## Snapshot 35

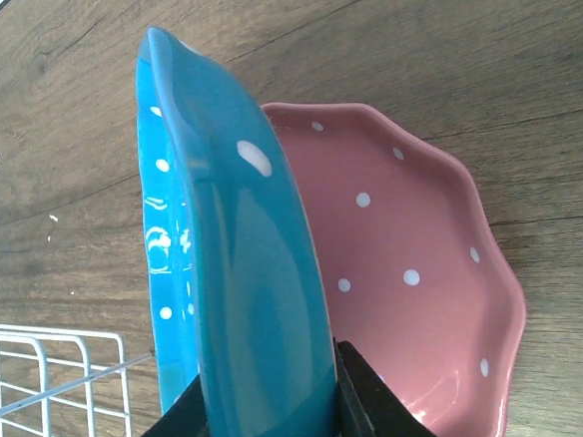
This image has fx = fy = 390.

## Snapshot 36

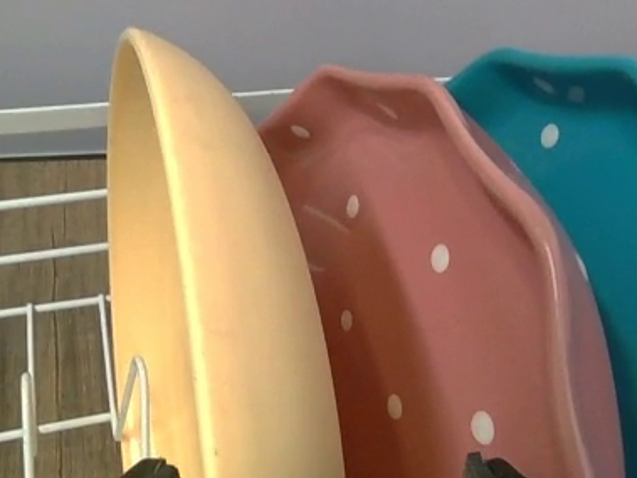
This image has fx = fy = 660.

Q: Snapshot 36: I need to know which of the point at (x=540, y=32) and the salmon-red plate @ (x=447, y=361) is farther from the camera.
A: point at (x=540, y=32)
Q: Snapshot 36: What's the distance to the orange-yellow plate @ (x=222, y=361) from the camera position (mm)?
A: 88
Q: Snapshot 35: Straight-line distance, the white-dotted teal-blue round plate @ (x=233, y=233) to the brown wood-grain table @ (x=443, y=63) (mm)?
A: 149
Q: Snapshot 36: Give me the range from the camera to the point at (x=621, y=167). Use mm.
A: 172
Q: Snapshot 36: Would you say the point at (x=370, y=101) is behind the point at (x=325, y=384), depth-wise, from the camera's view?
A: yes
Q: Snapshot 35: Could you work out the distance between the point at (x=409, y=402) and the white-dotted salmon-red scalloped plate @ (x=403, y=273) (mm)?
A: 55
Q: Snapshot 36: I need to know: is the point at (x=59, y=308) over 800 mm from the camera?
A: no
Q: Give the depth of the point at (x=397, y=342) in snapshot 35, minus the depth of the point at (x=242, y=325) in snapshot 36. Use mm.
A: 78
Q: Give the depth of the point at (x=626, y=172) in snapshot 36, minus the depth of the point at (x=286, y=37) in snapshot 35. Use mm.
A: -45
